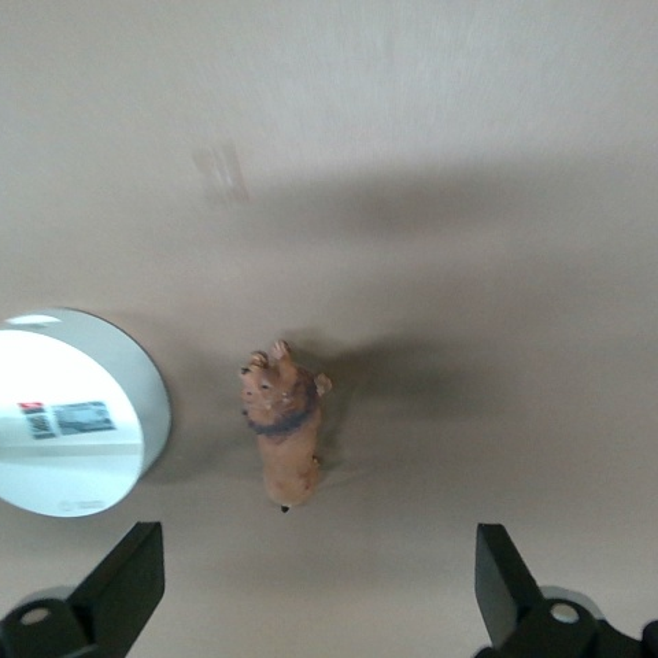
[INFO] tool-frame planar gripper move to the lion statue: Left 22mm and up 7mm
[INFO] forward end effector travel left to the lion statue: 80mm
